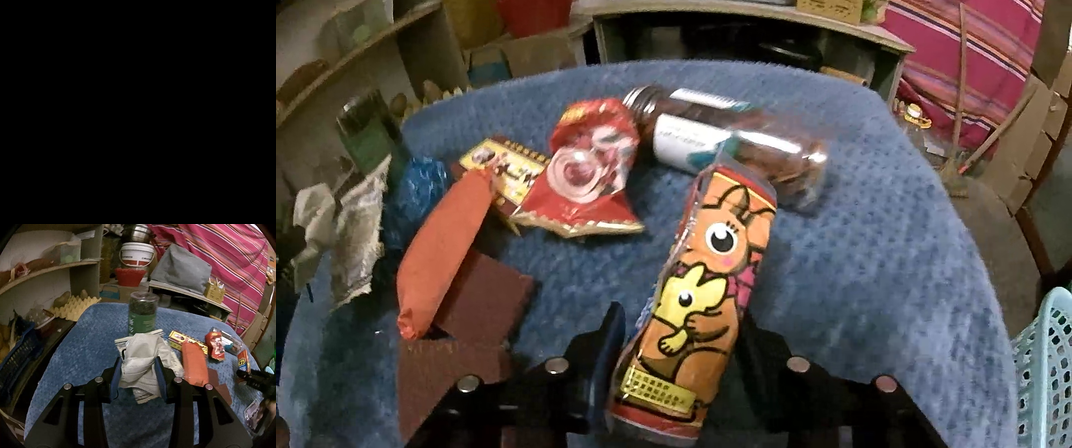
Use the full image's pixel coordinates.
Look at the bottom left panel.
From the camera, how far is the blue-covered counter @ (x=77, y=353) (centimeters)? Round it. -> 22 centimeters.
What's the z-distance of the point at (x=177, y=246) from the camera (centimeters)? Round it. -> 62 centimeters.
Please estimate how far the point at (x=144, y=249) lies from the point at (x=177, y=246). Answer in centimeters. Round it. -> 28 centimeters.
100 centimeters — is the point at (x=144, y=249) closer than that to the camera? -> Yes.
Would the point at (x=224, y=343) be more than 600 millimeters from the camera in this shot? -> No.
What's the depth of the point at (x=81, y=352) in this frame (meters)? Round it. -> 0.22 meters.
